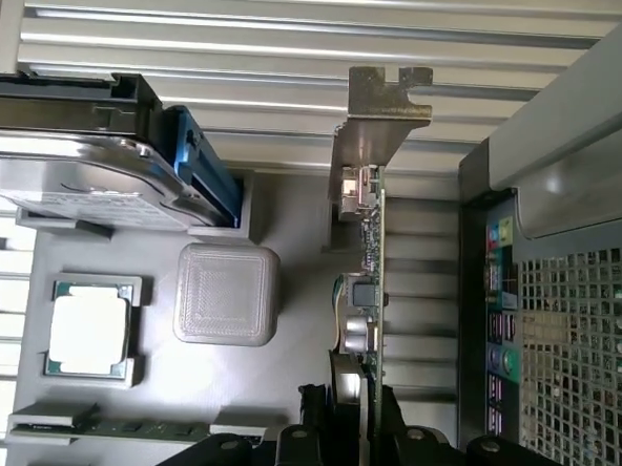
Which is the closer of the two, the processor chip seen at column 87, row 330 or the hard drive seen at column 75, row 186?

hard drive

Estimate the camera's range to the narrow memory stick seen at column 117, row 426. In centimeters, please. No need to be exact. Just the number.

23

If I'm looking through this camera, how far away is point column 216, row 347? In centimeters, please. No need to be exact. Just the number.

25

